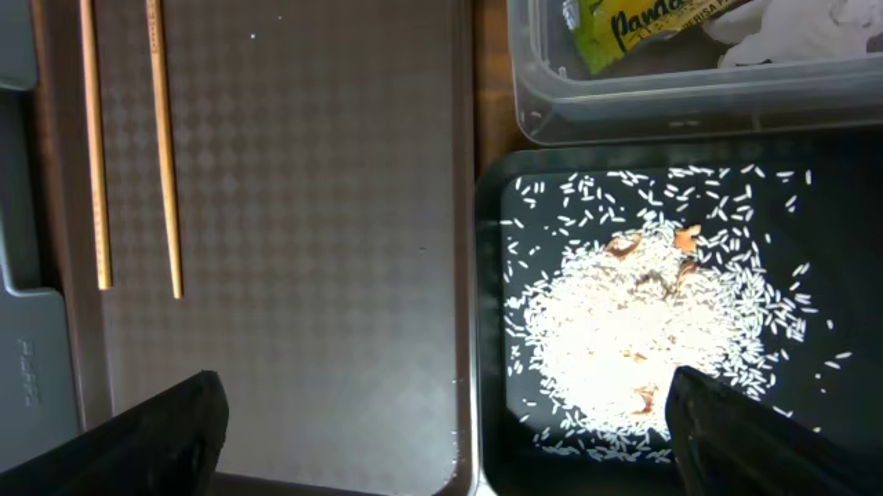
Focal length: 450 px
Need the left-right offset of the black tray at 835,218 wrt the fingertips. Use millimetres. right by 197
find the forward offset of the black tray at 835,218 from the fingertips along the tool axis
Use millimetres. Number only. 136
